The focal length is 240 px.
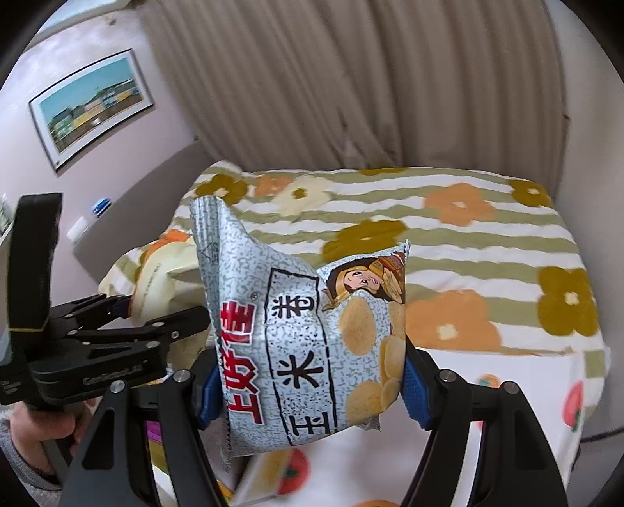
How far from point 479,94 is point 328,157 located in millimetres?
867

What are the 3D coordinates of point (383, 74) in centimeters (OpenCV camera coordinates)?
(30.9, -83.4, 76.1)

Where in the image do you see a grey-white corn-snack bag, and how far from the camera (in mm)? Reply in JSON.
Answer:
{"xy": [304, 331], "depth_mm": 73}

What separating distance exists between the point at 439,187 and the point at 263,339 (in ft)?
3.163

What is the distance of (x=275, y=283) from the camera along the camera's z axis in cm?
8.0

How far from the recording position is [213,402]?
71 mm

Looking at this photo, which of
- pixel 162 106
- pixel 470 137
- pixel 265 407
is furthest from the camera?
pixel 162 106

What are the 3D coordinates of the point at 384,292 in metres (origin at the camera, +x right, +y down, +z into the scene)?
(0.029, 0.011, 0.093)

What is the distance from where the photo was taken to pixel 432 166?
985 mm

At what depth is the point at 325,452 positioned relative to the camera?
23.2 cm

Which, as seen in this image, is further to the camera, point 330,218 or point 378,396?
point 330,218

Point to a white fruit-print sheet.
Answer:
[507, 374]

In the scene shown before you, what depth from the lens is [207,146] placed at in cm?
129.5

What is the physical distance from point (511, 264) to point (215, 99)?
1.614 m

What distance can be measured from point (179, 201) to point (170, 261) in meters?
1.235

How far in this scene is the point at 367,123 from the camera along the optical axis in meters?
0.932

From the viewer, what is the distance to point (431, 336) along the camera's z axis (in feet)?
1.551

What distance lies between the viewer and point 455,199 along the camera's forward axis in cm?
74.6

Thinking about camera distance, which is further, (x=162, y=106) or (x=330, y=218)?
(x=162, y=106)
